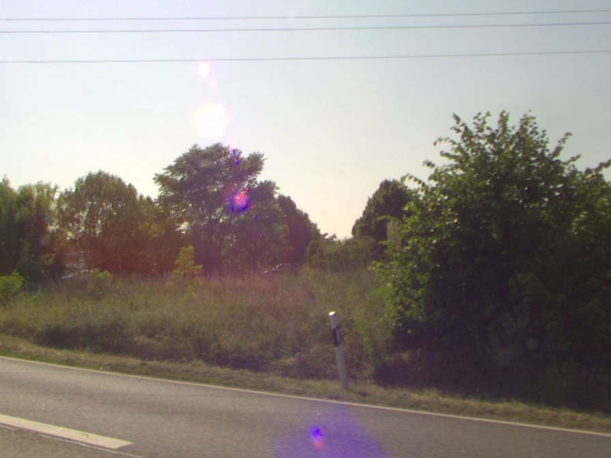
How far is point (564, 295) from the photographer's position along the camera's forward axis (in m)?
9.93

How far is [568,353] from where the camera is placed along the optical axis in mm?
9632

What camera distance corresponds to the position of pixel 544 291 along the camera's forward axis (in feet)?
31.2

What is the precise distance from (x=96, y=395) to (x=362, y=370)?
4.62 metres

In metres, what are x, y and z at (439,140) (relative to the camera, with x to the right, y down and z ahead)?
(2.18, -1.38, 11.27)

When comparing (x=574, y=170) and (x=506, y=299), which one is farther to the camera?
(x=574, y=170)

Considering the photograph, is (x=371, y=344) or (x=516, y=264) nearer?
(x=516, y=264)

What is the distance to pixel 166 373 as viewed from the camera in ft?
33.8

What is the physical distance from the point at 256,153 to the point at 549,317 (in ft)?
129

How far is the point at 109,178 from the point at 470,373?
44.5m

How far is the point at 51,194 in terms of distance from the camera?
46.7 metres

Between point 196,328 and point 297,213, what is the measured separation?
6553 centimetres

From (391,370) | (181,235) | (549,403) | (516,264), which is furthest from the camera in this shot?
(181,235)

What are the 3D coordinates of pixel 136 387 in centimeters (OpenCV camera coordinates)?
(-240, 215, 925)

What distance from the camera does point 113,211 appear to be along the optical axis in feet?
155

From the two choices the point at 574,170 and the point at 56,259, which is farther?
the point at 56,259

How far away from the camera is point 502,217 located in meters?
11.1

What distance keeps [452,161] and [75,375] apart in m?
7.00

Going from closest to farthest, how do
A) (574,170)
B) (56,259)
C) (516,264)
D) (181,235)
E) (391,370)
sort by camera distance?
(516,264) < (391,370) < (574,170) < (56,259) < (181,235)

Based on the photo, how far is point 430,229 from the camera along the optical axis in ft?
38.6

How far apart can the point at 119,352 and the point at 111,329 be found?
0.91m

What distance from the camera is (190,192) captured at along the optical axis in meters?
44.4

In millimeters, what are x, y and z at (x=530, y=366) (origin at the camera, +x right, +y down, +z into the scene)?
(3241, 1914, 9794)
